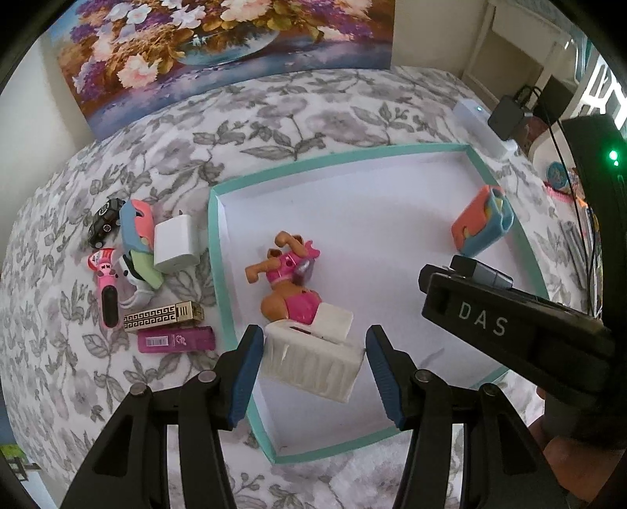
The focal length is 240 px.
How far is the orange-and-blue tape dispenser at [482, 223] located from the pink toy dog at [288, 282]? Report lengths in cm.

16.2 cm

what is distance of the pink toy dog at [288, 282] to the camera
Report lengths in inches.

6.5 in

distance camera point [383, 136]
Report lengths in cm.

25.0 cm

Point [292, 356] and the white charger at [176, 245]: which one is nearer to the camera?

Point [292, 356]

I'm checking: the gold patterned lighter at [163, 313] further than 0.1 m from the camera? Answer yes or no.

Yes

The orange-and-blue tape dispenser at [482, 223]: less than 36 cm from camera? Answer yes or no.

Yes

